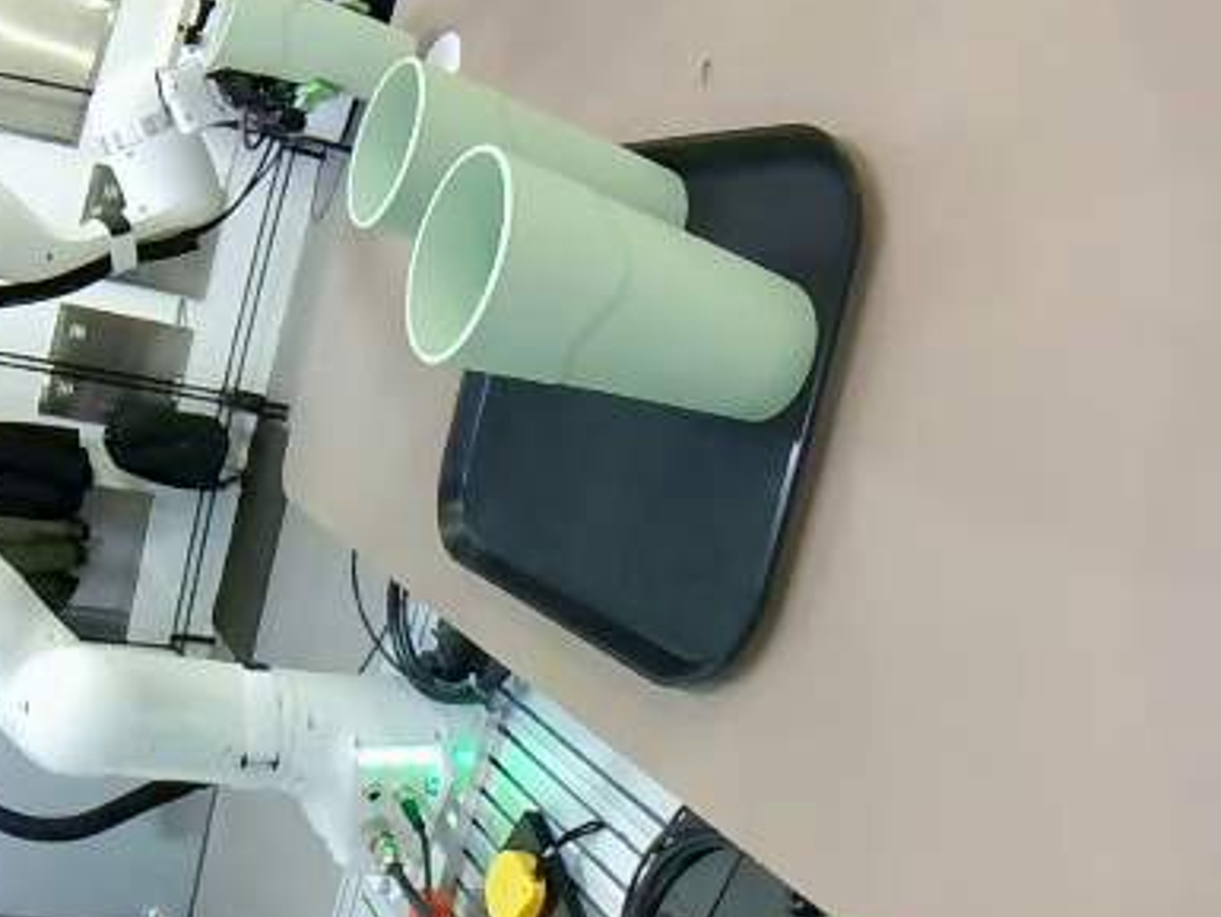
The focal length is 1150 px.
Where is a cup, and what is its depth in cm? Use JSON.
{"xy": [547, 280], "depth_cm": 39.8}
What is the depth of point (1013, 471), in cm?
37.0
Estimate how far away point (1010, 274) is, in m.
0.375
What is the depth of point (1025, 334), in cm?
36.9
